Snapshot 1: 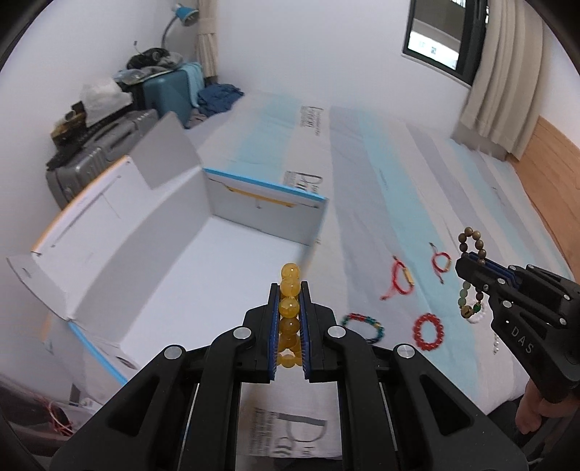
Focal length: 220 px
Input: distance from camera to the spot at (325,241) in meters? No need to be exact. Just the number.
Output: 0.44
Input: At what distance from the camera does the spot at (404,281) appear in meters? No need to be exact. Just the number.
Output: 0.38
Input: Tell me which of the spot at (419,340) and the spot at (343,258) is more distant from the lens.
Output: spot at (343,258)
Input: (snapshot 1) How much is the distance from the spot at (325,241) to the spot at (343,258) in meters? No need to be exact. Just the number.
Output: 0.05
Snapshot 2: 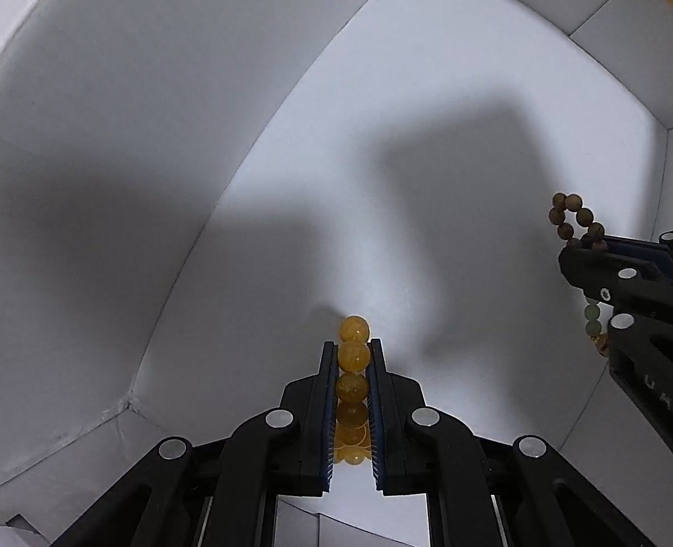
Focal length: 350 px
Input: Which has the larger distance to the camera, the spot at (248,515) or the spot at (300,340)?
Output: spot at (300,340)
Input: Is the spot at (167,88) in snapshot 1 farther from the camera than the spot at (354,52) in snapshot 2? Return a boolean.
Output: true
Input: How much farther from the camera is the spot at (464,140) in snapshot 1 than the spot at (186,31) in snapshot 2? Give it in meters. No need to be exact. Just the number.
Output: 0.95
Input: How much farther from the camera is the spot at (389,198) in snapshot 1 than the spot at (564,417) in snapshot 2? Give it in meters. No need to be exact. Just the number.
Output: 0.43
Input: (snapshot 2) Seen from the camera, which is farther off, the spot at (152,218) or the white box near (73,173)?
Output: spot at (152,218)
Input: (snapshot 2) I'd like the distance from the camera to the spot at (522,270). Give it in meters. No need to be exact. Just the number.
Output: 0.15
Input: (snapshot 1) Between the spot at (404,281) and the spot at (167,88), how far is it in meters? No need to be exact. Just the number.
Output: 1.00
